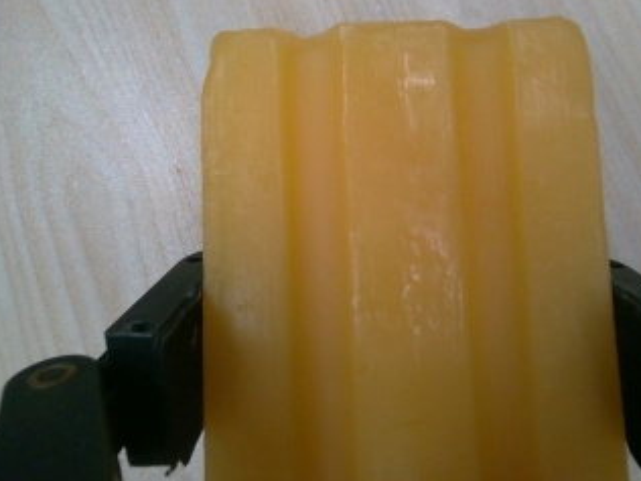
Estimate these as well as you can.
### Which sits closer to the camera, the point at 621,37 or the yellow-orange ridged block located at 410,260, in this frame? Use a full sentence.
Of the point at 621,37 and the yellow-orange ridged block located at 410,260, the camera is closer to the yellow-orange ridged block located at 410,260.

### How far does the camera sit from the point at 431,408? (in inches) Use a full sentence.
Relative to the camera, the point at 431,408 sits at a depth of 2.5 inches.

### Need depth of the point at 163,195 from the camera. (in inches) Tell me briefly.
The depth at the point at 163,195 is 4.4 inches.

### Okay, the point at 321,139 versus the point at 619,78: which one's closer to the camera? Use a full sentence.
Between the point at 321,139 and the point at 619,78, the one closer to the camera is the point at 321,139.

### Could you estimate how far the point at 37,270 is from the camera? (in inches) Use a full sentence.
From where the picture was taken, the point at 37,270 is about 4.4 inches away.

### How far does the point at 431,408 sit from the yellow-orange ridged block located at 410,260? (in inches) Use a full sentence.
Measured in 3D, the distance from the yellow-orange ridged block located at 410,260 to the point at 431,408 is 1.0 inches.

### What distance separates the point at 234,275 from the camera? (in inches) Use a full sentence.
The distance from the camera to the point at 234,275 is 2.7 inches.

### dist the point at 163,195 to the point at 621,37? (in inches) Use a full sentence.
The distance separating the point at 163,195 and the point at 621,37 is roughly 4.8 inches.

